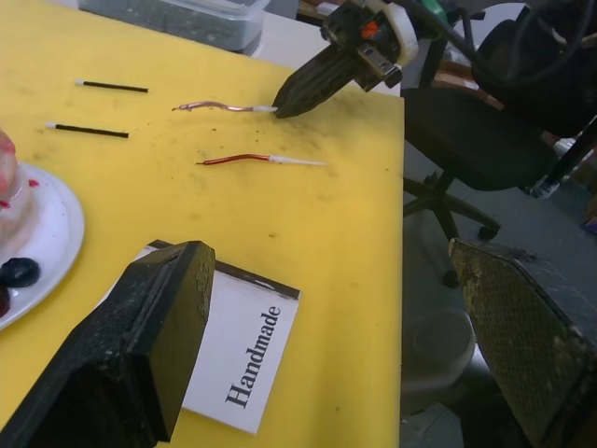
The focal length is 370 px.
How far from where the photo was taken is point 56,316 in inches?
6.16

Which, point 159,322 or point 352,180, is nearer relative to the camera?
point 159,322

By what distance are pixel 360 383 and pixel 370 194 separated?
13.6 centimetres

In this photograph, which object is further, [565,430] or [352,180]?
[352,180]

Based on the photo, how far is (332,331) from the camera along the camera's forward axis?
0.180 meters

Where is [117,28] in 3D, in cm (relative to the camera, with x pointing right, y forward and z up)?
(-18.3, 36.7, 19.7)

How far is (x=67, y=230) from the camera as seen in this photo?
0.177m

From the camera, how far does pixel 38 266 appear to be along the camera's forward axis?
0.523ft

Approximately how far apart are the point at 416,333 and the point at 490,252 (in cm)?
33.2

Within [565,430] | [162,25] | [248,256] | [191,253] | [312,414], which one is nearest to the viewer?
[565,430]

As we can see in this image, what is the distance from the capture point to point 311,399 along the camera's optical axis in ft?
0.507

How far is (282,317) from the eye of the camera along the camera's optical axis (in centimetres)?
17.4

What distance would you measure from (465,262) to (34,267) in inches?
6.63

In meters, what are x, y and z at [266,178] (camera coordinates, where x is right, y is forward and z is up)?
(-0.023, 0.252, 0.031)

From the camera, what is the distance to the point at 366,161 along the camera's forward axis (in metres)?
0.287

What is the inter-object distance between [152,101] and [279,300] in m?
0.200

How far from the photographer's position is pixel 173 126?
270mm

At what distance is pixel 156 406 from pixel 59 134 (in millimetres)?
238

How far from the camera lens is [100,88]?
28.4 cm

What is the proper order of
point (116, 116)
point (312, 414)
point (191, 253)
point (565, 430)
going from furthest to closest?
point (116, 116) > point (312, 414) > point (191, 253) > point (565, 430)

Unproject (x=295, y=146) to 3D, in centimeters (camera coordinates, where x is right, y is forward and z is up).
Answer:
(-0.4, 28.4, 6.0)

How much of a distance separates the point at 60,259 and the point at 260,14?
1.231 feet

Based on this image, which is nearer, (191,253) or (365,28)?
(191,253)
